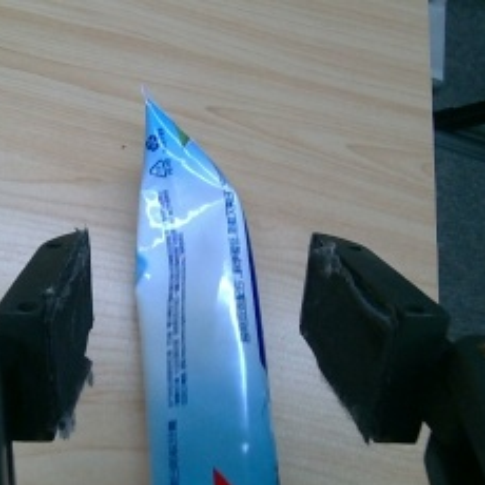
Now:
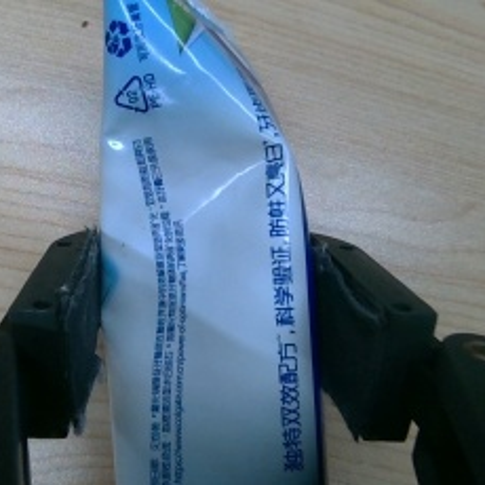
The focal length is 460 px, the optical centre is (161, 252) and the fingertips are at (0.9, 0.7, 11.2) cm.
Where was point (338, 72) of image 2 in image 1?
[268, 176]
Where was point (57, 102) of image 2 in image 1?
[105, 186]
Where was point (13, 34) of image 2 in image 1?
[82, 150]
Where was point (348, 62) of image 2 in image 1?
[273, 171]
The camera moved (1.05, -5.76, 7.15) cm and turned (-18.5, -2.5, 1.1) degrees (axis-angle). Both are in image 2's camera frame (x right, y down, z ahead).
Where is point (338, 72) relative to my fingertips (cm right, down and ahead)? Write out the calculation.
Match in image 1: (268, 176)
Lens distortion: small
Without the rotation = (268, 176) rotated by (18.5, 2.5, -1.1) degrees = (300, 4)
Disparity in y = 4 − 72 = -68 px
Pixels from centre = 4 − 252 = -248 px
Depth = (focal length × move down − pixels from centre × move ahead) ÷ disparity = (460 × (-5.76) − (-248) × 7.15) ÷ (-68) = (-2649.6 − (-1773.2)) ÷ (-68) = -876.4 ÷ (-68) = 12.9 cm
Right of the camera = (x − centre x) × depth ÷ focal length = (338 − 161) × 12.9 ÷ 460 = 5.0 cm
Down from the camera = (y − centre y) × depth ÷ focal length = (72 − 252) × 12.9 ÷ 460 = -5.0 cm
Offset = (right, down, depth) − fingertips = (5.0, -5.0, 12.9) − (0.9, 0.7, 11.2) = (4.1, -5.7, 1.7) cm
If I closed now, would that point be between the fingertips? no
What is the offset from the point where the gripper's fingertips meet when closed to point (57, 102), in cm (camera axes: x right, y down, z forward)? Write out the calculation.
Match in image 1: (105, 186)
Lens distortion: small
Without the rotation = (105, 186) rotated by (18.5, 2.5, -1.1) degrees = (118, 23)
Disparity in y = 23 − 102 = -79 px
Pixels from centre = 23 − 252 = -229 px
Depth = (focal length × move down − pixels from centre × move ahead) ÷ disparity = (460 × (-5.76) − (-229) × 7.15) ÷ (-79) = (-2649.6 − (-1637.35)) ÷ (-79) = -1012.25 ÷ (-79) = 12.8 cm
Right of the camera = (x − centre x) × depth ÷ focal length = (57 − 161) × 12.8 ÷ 460 = -2.9 cm
Down from the camera = (y − centre y) × depth ÷ focal length = (102 − 252) × 12.8 ÷ 460 = -4.2 cm
Offset = (right, down, depth) − fingertips = (-2.9, -4.2, 12.8) − (0.9, 0.7, 11.2) = (-3.8, -4.9, 1.6) cm
If I closed now, would that point be between the fingertips? no
